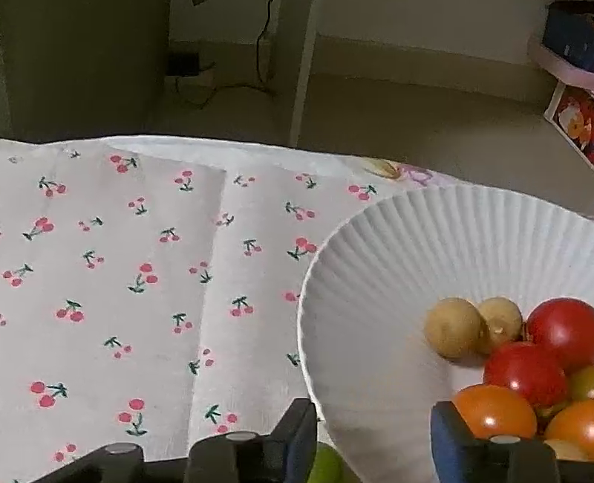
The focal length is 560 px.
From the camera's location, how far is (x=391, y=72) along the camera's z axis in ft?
4.144

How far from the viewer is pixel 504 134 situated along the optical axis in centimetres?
118.0

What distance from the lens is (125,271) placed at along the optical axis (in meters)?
0.272

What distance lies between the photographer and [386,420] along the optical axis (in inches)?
7.63

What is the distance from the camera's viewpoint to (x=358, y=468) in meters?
0.161

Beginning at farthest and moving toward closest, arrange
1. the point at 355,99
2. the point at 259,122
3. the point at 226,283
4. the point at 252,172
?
the point at 355,99
the point at 259,122
the point at 252,172
the point at 226,283

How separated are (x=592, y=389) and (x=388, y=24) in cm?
114.4

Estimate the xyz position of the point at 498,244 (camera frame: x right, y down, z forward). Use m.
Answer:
(0.106, 0.000, 0.279)

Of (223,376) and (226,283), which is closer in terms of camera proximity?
(223,376)

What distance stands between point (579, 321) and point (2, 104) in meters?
0.354

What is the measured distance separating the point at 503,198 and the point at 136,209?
0.205 metres

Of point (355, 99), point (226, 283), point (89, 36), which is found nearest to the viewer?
point (226, 283)

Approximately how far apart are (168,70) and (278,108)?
0.278m

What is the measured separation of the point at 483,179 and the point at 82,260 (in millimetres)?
906

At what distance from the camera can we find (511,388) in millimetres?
204

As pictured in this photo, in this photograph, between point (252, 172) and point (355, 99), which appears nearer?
point (252, 172)

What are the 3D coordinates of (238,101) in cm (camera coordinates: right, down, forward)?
(-12.3, -28.5, 110.2)

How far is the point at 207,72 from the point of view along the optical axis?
1111 mm

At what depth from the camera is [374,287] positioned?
0.241m

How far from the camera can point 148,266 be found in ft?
0.907

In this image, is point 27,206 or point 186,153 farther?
point 186,153

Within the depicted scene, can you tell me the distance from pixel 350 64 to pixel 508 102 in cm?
42.8

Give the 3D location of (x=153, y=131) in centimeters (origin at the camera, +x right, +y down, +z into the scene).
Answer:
(-26.6, -20.1, 98.1)
